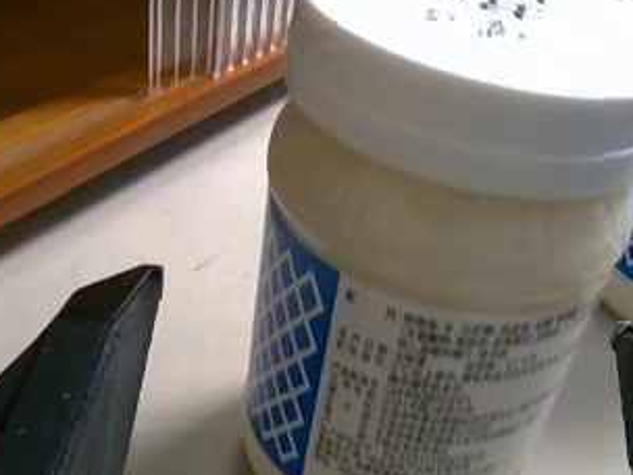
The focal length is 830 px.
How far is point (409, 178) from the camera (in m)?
0.111
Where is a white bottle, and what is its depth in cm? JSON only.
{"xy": [477, 113], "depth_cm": 10.1}
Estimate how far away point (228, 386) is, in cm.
18.3
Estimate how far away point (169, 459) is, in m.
0.165
